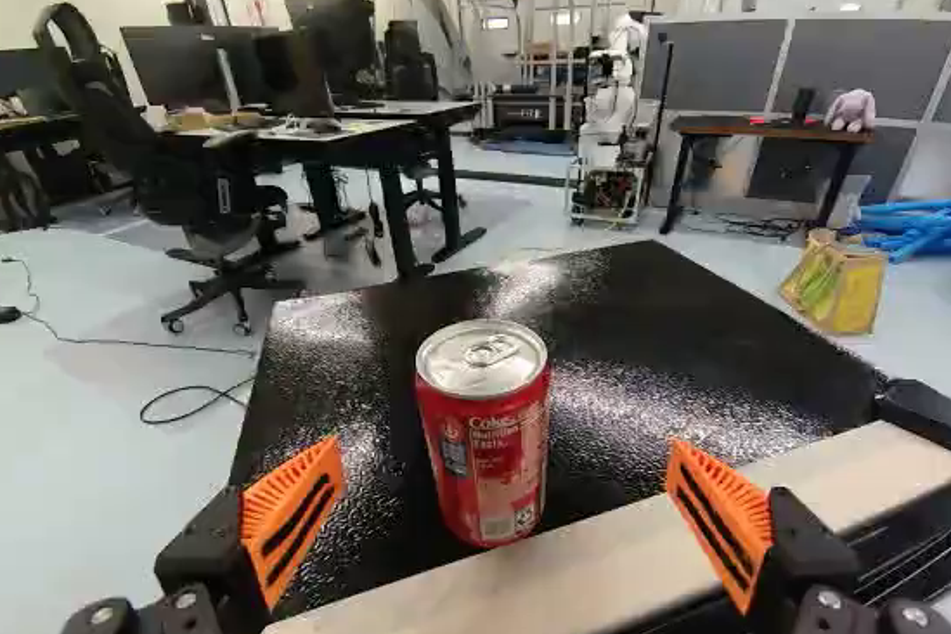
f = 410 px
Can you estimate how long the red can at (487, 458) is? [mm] 115 mm
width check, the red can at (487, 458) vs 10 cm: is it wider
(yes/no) no
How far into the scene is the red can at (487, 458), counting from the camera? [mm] 169 mm
